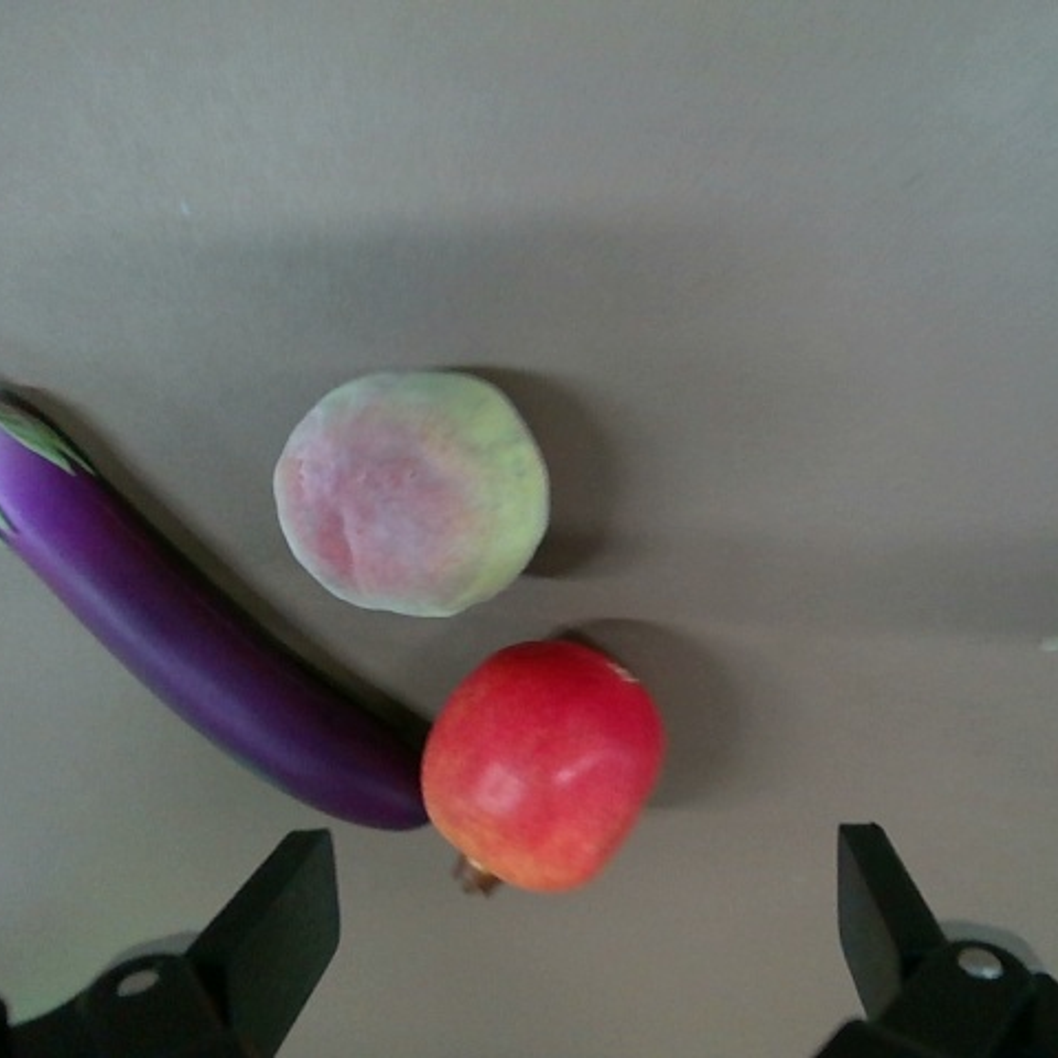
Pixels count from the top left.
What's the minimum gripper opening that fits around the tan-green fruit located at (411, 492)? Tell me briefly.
7.7 centimetres, roughly.
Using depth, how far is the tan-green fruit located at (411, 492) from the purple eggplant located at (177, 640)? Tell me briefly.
They're about 13.6 centimetres apart.
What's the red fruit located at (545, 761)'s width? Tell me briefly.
Probably around 7.0 centimetres.
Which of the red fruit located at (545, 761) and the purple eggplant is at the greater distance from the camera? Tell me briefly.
The purple eggplant is further.
